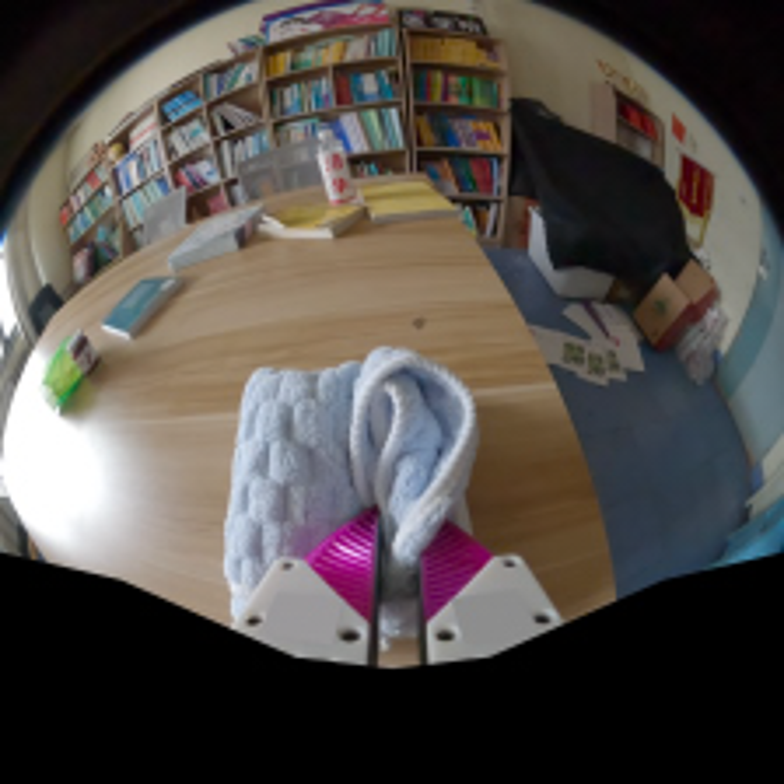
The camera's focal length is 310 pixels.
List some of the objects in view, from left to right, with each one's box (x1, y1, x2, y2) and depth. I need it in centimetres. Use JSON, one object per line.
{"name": "yellow book", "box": [259, 203, 368, 238], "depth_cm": 55.8}
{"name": "white bottle", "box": [318, 130, 357, 206], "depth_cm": 52.3}
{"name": "yellow book", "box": [360, 182, 458, 224], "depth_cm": 59.4}
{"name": "cardboard box", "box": [504, 196, 539, 248], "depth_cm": 180.2}
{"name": "cardboard box", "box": [528, 206, 612, 301], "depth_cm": 140.5}

